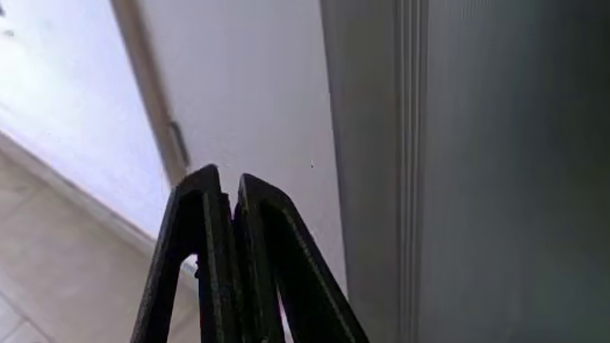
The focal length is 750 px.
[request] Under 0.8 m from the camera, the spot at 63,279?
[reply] nope
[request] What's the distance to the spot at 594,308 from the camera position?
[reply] 0.277 m.
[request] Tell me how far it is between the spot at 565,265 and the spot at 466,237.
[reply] Straight line: 0.032 m.
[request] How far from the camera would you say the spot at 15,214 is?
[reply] Its depth is about 1.744 m.
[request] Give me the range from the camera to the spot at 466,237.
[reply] Depth: 0.278 m.
